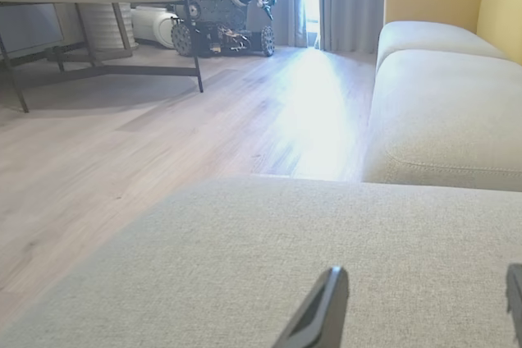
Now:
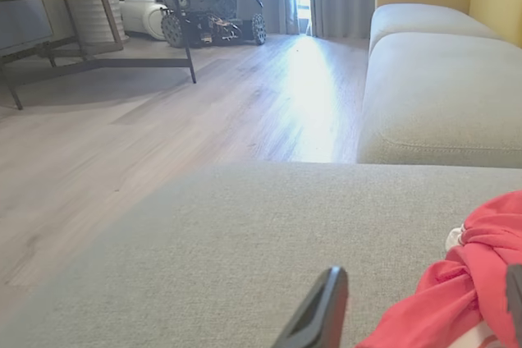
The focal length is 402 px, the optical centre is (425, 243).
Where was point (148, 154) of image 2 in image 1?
[152, 162]
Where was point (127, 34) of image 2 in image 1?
[137, 41]
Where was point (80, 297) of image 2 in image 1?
[73, 318]
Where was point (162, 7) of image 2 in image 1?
[172, 16]
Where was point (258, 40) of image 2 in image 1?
[267, 52]
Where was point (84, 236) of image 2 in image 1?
[82, 243]
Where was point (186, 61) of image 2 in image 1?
[194, 71]
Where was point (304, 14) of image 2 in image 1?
[313, 28]
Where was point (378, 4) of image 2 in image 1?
[387, 21]
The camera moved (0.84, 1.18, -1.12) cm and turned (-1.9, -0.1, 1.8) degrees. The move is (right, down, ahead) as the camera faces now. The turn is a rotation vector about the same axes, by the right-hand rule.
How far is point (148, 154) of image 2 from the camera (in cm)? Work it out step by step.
In image 1: (152, 162)
Lens distortion: small
With the camera's turn undone = (152, 162) rotated by (1.9, 0.1, -1.8) degrees = (149, 157)
Disparity in y = 157 - 154 = 3 px, too small to triangulate
Depth by eye: about 131.9 cm
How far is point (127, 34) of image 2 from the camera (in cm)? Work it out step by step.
In image 1: (137, 41)
Lens distortion: too large to triangulate
Depth by eye: about 288.2 cm
